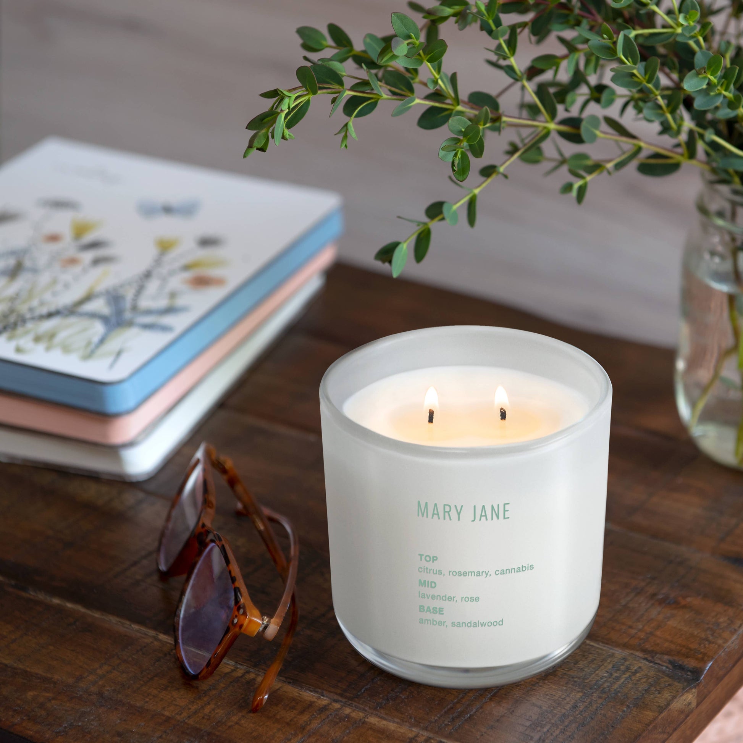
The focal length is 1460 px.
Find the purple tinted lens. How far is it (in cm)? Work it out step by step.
Location: (205, 610)
Edge pixels: (193, 672), (215, 545)
Size in the image = sqrt((215 - 193)**2 + (672 - 545)**2) = 129 px
Actual size ~ 4.6 cm
Distance from the camera = focal length * actual size / size in the image = 1460 * 4.6 / 129 = 52.1 cm
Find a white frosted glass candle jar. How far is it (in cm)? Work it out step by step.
Location: (466, 501)
Edge pixels: (466, 326), (466, 686)
Size in the image = 686 - 326 = 360 px
Actual size ~ 11.8 cm
Distance from the camera = focal length * actual size / size in the image = 1460 * 11.8 / 360 = 47.9 cm
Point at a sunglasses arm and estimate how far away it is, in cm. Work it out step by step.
Location: (266, 536)
Edge pixels: (211, 446), (296, 610)
Size in the image = sqrt((296 - 211)**2 + (610 - 446)**2) = 185 px
Actual size ~ 7.3 cm
Distance from the camera = focal length * actual size / size in the image = 1460 * 7.3 / 185 = 57.6 cm
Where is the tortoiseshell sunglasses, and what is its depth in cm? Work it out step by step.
Location: (220, 572)
Edge pixels: (202, 445), (253, 710)
Size in the image = sqrt((253 - 202)**2 + (710 - 445)**2) = 270 px
Actual size ~ 9.7 cm
Distance from the camera = focal length * actual size / size in the image = 1460 * 9.7 / 270 = 52.5 cm
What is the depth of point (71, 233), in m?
0.751
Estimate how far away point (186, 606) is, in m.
0.524
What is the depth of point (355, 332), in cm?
76.0
